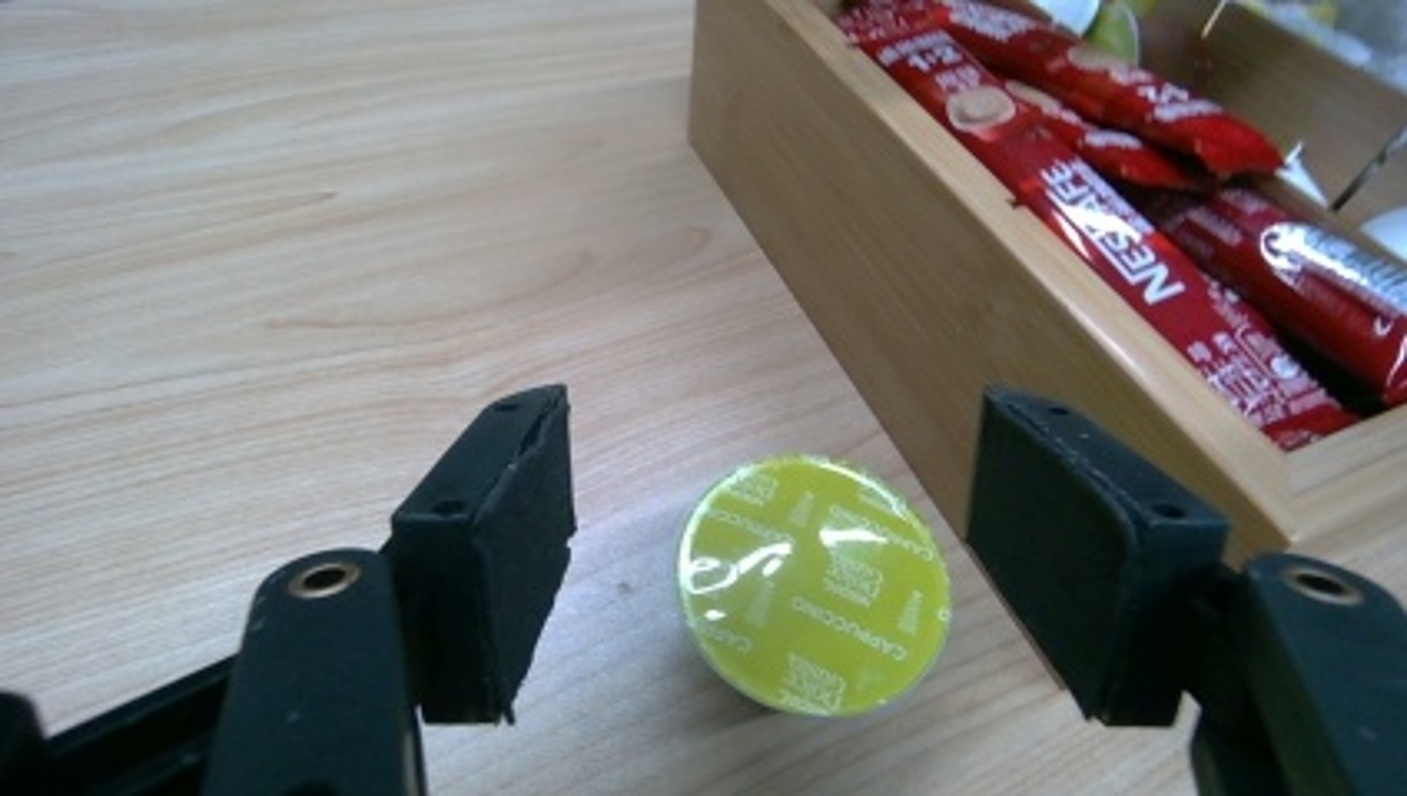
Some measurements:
From the viewpoint of someone looking back toward the camera, is the capsule @ 814,585 right of the red sachets @ 1146,184?
=> Yes.
Approaching the red sachets @ 1146,184 to sweep it apart from the capsule @ 814,585: come at it from the left or right, in camera terms?
=> Left.
With y growing downward, would a filter keeping objects whose y is smaller than the y of the capsule @ 814,585 keep the red sachets @ 1146,184?
=> Yes.
